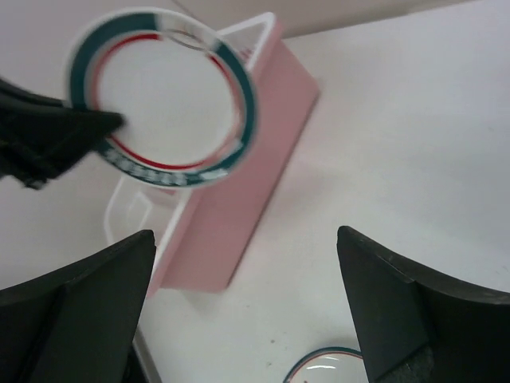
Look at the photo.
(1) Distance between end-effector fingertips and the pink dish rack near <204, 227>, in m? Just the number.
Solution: 0.295
